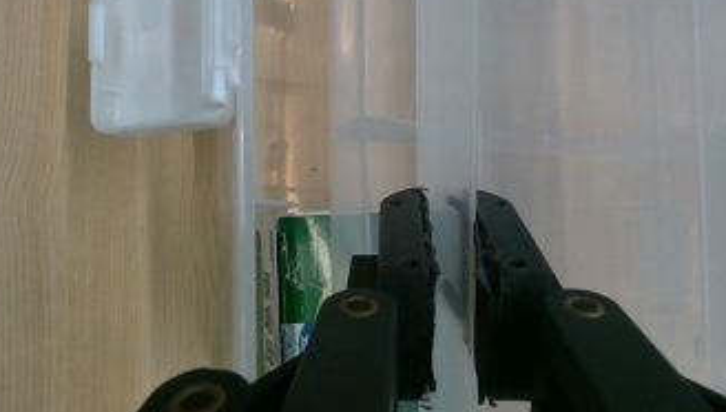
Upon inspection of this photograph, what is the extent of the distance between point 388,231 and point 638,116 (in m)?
0.172

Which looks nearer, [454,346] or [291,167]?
[454,346]

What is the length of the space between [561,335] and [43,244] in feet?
0.702

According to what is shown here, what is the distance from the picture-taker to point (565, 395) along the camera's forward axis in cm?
6.3

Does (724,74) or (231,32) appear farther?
(724,74)

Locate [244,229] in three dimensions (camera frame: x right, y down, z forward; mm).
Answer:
(-34, 7, 144)

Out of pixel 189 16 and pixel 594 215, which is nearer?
pixel 189 16

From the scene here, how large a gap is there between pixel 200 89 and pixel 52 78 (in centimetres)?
10.6

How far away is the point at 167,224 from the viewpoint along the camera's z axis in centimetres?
22.7

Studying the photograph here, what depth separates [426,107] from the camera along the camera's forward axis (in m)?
0.110

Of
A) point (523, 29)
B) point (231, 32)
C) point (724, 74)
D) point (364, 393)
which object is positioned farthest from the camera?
point (724, 74)

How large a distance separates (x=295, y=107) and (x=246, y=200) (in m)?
0.118

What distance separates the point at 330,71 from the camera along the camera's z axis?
0.252 meters

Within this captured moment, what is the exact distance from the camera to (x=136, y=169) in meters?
0.223

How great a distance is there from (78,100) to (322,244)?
130 millimetres

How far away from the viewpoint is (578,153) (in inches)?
7.79

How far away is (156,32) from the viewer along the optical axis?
16.8cm

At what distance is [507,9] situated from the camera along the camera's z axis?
7.50 inches

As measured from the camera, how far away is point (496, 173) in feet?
0.607

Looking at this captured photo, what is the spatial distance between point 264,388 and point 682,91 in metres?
0.230

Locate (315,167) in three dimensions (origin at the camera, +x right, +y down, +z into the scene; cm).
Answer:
(-2.4, -2.0, 25.5)

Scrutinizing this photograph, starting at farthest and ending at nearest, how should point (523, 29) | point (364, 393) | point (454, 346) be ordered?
1. point (523, 29)
2. point (454, 346)
3. point (364, 393)

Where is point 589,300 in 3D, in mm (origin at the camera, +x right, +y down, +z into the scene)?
(34, 14, 69)
